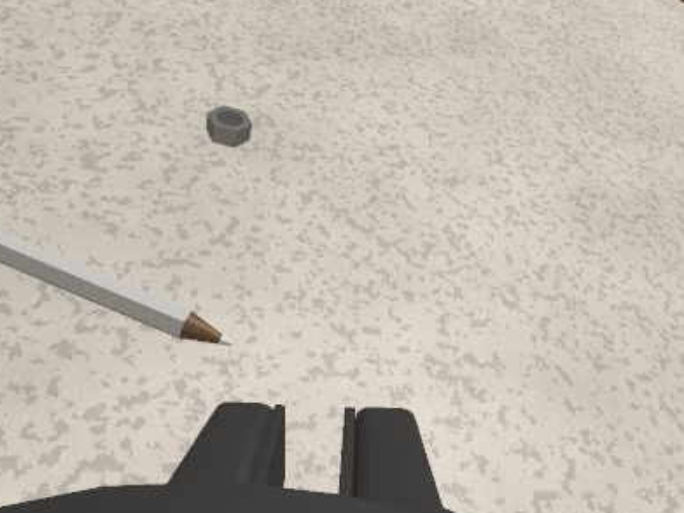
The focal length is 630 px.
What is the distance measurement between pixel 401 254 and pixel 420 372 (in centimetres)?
4.3

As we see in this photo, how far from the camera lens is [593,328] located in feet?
0.623

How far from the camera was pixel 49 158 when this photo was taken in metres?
0.183

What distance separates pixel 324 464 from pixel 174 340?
0.046 metres

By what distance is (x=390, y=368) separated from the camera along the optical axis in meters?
0.160

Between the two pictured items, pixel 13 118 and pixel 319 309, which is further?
pixel 13 118

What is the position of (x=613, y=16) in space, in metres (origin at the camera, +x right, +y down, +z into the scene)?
(0.184, -0.162, 0.419)

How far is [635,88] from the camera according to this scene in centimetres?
33.7

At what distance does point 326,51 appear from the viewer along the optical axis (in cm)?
27.4

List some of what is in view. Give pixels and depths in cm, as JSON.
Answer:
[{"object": "nut", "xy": [228, 133], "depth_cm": 20.5}, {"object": "pencil", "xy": [9, 249], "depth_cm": 14.8}]

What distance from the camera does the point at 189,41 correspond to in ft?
0.823

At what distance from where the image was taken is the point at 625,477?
0.154 meters

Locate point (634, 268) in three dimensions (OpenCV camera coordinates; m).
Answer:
(0.103, 0.004, 0.217)

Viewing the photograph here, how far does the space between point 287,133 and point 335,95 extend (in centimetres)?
3.8

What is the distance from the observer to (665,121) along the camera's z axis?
316 millimetres

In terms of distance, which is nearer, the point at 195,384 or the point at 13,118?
the point at 195,384
